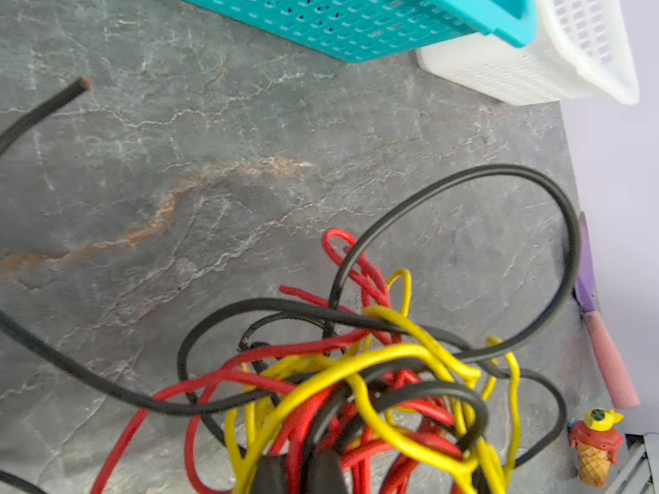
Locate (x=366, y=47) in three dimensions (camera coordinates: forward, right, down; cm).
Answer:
(26.4, 2.1, -11.4)

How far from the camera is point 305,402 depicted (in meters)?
0.097

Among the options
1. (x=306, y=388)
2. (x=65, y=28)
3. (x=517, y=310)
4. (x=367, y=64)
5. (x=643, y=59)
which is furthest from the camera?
(x=643, y=59)

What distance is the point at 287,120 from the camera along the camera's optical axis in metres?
0.251

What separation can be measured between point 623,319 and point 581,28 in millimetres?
383

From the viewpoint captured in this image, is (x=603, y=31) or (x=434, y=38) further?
(x=603, y=31)

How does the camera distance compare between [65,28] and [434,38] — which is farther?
[434,38]

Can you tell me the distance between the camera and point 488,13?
0.206 meters

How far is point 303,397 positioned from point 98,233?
0.118 meters

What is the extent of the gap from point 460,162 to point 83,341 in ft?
1.094

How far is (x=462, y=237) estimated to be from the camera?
1.233 feet

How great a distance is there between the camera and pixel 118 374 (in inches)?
6.44

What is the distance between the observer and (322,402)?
0.099 metres

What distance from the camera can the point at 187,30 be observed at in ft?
0.692

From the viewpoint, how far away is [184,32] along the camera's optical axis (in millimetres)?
210

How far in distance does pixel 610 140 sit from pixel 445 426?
2.213ft

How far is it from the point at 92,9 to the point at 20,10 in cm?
2.9

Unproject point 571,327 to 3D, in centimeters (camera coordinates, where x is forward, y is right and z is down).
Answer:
(51.7, 26.8, 8.4)

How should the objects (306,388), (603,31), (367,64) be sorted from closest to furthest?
(306,388)
(367,64)
(603,31)

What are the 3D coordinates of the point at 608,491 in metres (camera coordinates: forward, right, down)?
(0.517, 0.304, 0.252)

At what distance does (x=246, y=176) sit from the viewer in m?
0.224

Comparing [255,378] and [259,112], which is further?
[259,112]

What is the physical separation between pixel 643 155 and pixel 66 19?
70.2 centimetres
